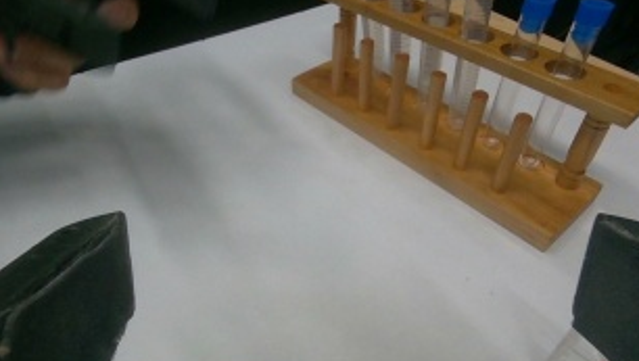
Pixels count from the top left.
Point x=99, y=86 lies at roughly 415 mm from the camera.
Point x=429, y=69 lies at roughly 337 mm from the camera.
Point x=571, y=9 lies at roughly 1388 mm from the camera.
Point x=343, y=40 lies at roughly 354 mm from the camera.
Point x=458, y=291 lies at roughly 258 mm from the camera.
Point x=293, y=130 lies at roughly 368 mm from the camera.
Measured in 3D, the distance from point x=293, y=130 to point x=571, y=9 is 1358 mm.
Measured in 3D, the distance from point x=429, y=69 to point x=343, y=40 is 69 mm.
